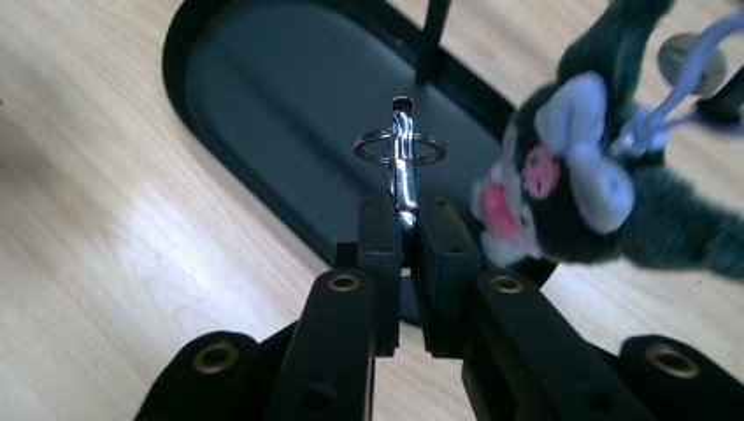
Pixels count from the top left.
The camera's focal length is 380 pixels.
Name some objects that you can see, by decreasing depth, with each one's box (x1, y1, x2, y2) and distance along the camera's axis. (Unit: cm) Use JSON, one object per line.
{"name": "black oval tray", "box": [163, 0, 512, 263], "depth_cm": 27.2}
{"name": "round metal object", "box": [491, 277, 523, 293], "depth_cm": 9.0}
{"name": "round metal object", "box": [328, 275, 361, 293], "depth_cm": 9.0}
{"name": "round metal object", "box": [193, 340, 240, 374], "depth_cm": 7.2}
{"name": "round metal object", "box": [646, 344, 700, 379], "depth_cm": 7.1}

